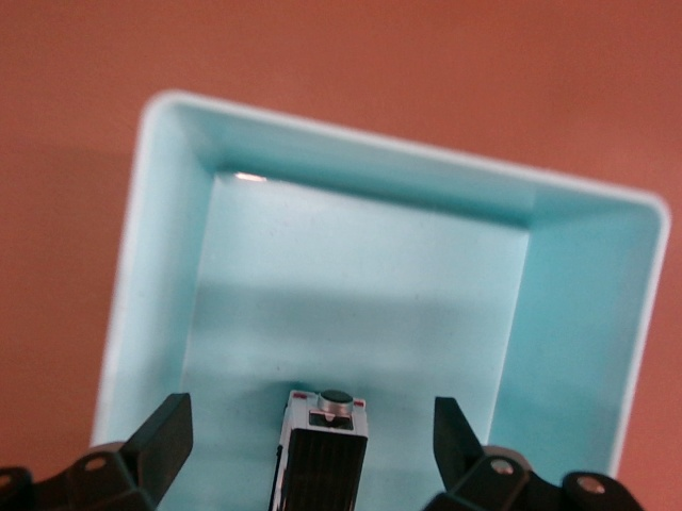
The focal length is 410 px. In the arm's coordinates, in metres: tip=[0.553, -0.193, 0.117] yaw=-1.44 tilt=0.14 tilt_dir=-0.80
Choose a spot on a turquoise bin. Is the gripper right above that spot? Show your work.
Turquoise bin: at (304, 254)
Where the gripper would land: (307, 341)
Offset right in the picture ≈ -0.001 m
Offset up in the picture ≈ 0.058 m
Picture right, in the arm's axes = (cos(yaw), sin(yaw)) = (cos(-1.44), sin(-1.44)) = (0.130, -0.991)
Picture up, in the arm's axes = (-sin(yaw), cos(yaw)) = (0.991, 0.130)
Move = offset right × picture right + offset up × picture up = -0.001 × (0.130, -0.991) + 0.058 × (0.991, 0.130) = (0.057, 0.009) m
New position = tip + move = (0.553, -0.193) + (0.057, 0.009) = (0.610, -0.184) m
Length of the move = √(0.057² + 0.009²) = 0.058 m
Lined up (within 0.02 m)? 0.058 ≥ 0.02, so no
